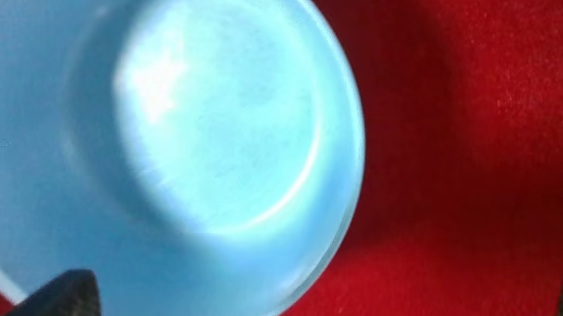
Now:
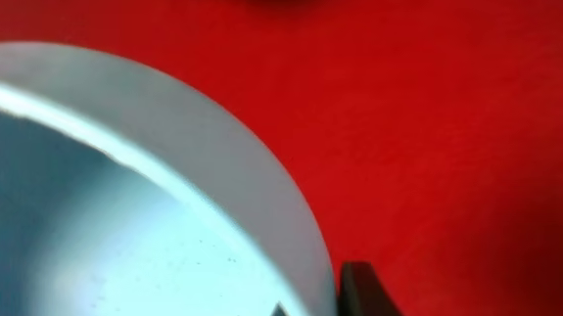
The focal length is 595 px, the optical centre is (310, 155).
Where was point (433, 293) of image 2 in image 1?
out of view
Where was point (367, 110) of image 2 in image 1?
out of view
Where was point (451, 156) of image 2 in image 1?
out of view
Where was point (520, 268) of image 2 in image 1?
out of view
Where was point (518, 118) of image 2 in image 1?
out of view
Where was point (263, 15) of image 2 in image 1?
out of view
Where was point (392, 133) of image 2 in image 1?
out of view
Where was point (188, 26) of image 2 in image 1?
out of view
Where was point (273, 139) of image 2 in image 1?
out of view
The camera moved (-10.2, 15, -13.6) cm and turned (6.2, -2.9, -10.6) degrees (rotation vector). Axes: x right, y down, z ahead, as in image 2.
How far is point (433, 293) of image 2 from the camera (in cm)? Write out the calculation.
Match in image 1: out of view, so can't triangulate
Depth ≈ 37.6 cm
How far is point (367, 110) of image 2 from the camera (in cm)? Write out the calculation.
Match in image 1: out of view, so can't triangulate
Depth ≈ 37.1 cm
